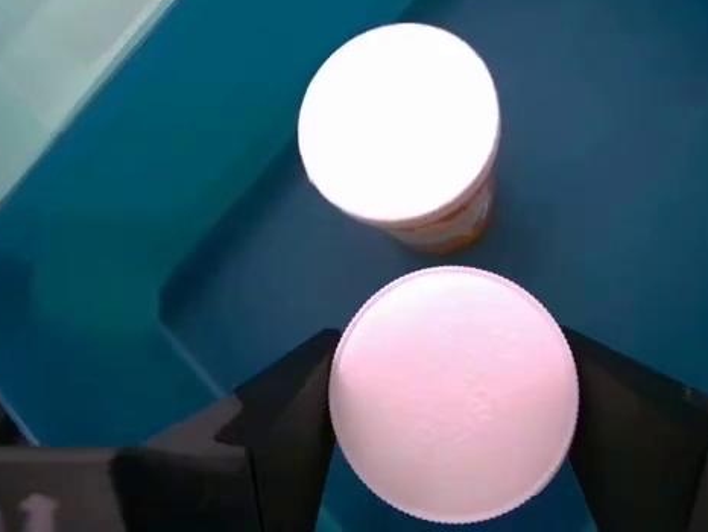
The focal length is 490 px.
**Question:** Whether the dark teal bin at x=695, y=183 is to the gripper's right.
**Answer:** yes

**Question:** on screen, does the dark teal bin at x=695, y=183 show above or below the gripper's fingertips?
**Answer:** above

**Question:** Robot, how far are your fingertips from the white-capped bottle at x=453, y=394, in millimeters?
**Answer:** approx. 23 mm

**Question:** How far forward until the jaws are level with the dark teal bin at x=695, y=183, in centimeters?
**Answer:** approx. 6.4 cm

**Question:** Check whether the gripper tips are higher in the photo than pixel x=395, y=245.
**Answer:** no

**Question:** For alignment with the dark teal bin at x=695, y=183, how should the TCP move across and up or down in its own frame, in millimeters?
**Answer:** 88 mm to the right; 25 mm up

